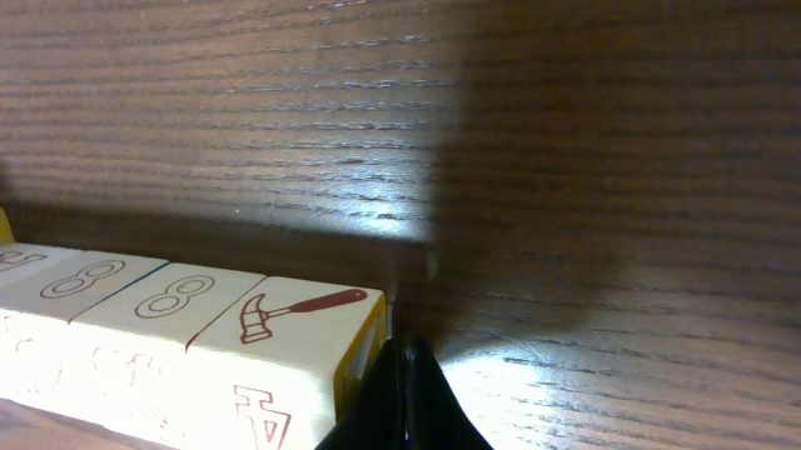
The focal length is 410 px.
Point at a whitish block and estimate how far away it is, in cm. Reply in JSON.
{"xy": [284, 351], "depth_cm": 7.5}
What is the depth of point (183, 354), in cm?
7.7
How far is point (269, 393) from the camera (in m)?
0.07
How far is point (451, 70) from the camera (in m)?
0.07
